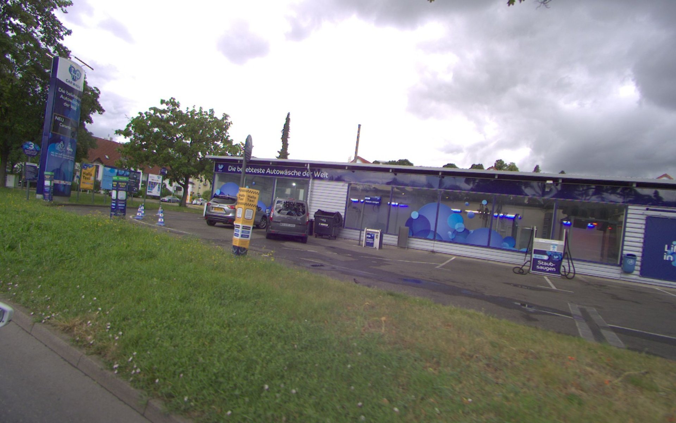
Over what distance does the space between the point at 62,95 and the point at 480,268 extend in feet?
74.1

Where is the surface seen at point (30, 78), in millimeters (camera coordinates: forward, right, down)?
(21069, -18729, -8309)

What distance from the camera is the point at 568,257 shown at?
1583cm

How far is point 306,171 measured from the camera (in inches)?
810

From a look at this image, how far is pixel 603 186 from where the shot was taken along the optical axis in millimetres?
14571

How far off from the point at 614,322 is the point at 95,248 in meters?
9.80

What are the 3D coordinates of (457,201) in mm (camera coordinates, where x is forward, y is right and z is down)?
(21601, 7333, -1146)

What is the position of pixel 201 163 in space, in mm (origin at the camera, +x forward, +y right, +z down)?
(37491, -14848, -5994)

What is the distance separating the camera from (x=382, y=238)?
1664 centimetres

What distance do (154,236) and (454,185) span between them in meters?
13.6

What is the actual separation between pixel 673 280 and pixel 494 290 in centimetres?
1001

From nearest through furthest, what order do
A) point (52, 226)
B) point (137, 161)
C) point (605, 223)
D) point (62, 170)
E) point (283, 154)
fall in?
point (52, 226) → point (605, 223) → point (62, 170) → point (137, 161) → point (283, 154)

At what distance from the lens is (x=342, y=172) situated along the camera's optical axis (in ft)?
64.3

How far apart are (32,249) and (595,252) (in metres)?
22.2

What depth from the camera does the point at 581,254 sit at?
18379 millimetres

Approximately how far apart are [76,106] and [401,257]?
19833 mm

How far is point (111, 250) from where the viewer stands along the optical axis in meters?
6.01

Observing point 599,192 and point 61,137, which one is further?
point 61,137

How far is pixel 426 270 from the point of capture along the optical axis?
11112 millimetres

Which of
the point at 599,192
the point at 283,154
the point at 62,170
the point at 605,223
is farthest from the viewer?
the point at 283,154

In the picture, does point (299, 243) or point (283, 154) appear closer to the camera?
point (299, 243)

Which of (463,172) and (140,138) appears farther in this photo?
(140,138)

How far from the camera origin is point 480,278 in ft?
36.7
